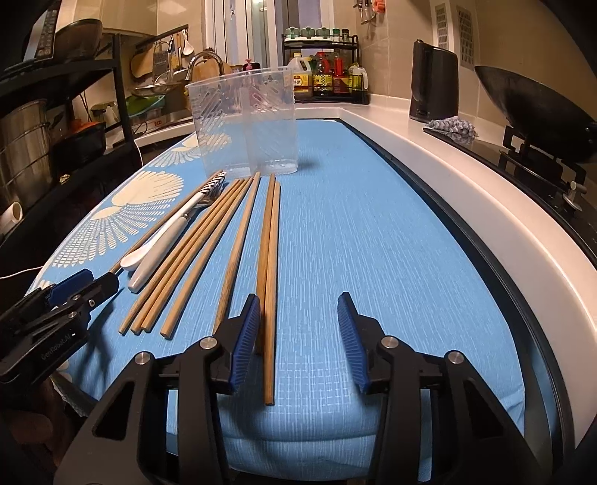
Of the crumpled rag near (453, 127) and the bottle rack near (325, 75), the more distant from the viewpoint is the bottle rack.
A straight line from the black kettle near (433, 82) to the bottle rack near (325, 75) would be 68.7 cm long.
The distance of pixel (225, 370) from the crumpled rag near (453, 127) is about 64.2 cm.
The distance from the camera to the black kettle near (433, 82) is 41.2 cm.
